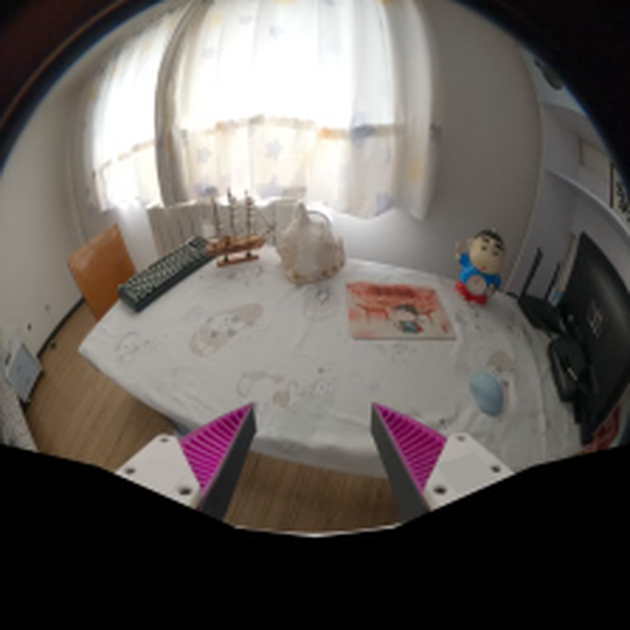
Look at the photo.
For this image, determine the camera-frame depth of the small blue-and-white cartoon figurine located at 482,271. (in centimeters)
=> 53.9
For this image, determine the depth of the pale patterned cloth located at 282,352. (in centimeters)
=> 47.9
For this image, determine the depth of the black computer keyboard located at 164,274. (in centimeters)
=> 60.3
